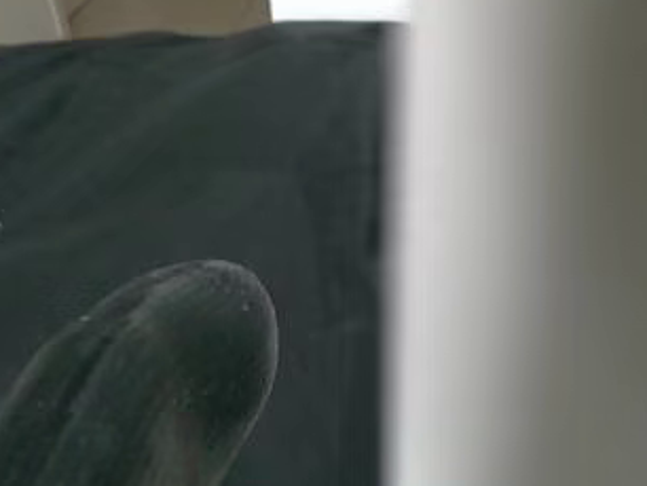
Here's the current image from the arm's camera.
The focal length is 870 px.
[request] What's the length of the vector from the spot at 529,263 to the spot at 5,142 in mm?
[reply] 411 millimetres.
[request] how about the spot at 60,453, is it farther than 52 millimetres from the camera
Reply YES or NO.
[reply] YES.
[request] what is distance of the spot at 510,372 to the camera
(in mm)
[reply] 81 millimetres.
